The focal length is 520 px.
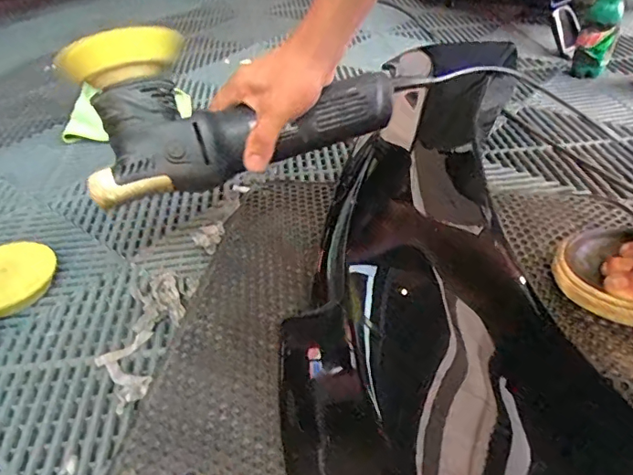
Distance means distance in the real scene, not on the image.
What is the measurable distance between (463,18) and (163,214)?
2.785 ft

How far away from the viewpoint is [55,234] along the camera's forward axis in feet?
2.006

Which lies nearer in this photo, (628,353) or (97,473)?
(97,473)

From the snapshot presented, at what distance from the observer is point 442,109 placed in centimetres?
61.7

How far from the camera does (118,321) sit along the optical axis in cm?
50.2

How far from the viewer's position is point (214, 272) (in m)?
0.531

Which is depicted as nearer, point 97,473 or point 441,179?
point 97,473

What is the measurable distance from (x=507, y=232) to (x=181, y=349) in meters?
0.345

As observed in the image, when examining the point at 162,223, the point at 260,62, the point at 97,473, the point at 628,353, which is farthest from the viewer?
the point at 162,223

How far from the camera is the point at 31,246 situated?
57.5 centimetres

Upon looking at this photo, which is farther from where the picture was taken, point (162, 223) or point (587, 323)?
point (162, 223)

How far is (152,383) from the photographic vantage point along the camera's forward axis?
430 mm

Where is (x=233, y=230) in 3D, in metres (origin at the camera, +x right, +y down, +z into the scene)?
(-0.091, -0.008, 0.573)

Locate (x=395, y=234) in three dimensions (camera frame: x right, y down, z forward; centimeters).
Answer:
(8.1, -0.3, 53.2)

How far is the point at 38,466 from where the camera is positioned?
0.390 m

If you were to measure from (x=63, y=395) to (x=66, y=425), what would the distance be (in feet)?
0.095

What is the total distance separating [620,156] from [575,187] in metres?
0.109

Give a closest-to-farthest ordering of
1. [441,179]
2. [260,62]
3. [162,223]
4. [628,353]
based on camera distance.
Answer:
[628,353], [260,62], [441,179], [162,223]

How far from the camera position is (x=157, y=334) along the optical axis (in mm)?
478

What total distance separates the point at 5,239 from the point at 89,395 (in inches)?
10.72

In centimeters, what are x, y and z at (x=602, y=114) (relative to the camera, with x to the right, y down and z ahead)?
(41.9, -18.0, 76.6)

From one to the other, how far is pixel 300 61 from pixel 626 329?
1.188ft

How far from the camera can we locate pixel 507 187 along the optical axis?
627mm
